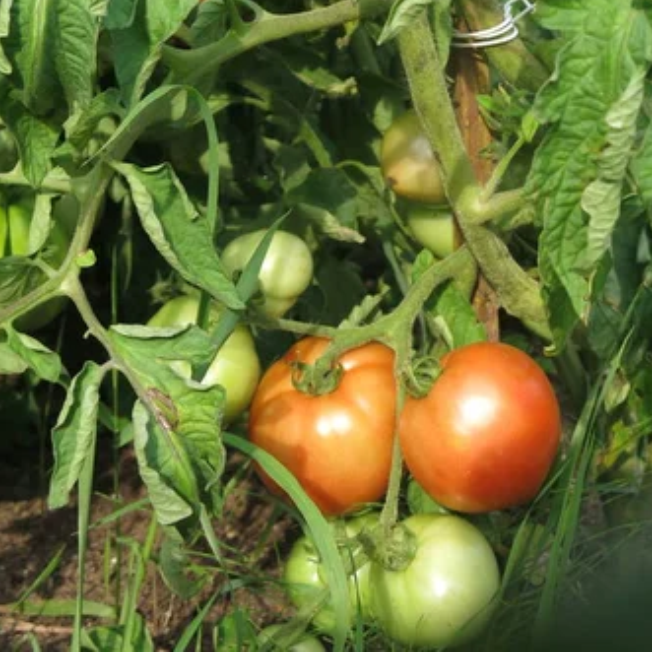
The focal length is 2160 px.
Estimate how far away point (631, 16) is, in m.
0.739
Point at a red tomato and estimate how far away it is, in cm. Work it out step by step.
Location: (483, 430)
Opposite edges: (446, 507), (519, 351)
Span in pixels = √((519 − 446)² + (507 − 351)²) = 172 px
True span ≈ 7.2 cm
Distance = focal length × true span / span in pixels = 2160 × 7.2 / 172 = 90.4 cm
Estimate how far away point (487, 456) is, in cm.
89.4
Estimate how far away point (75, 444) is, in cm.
81.8
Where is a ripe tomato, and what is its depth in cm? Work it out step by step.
Location: (329, 426)
Opposite edges: (316, 337), (345, 511)
Span in pixels = √((345 − 316)² + (511 − 337)²) = 176 px
True span ≈ 7.6 cm
Distance = focal length × true span / span in pixels = 2160 × 7.6 / 176 = 93.3 cm
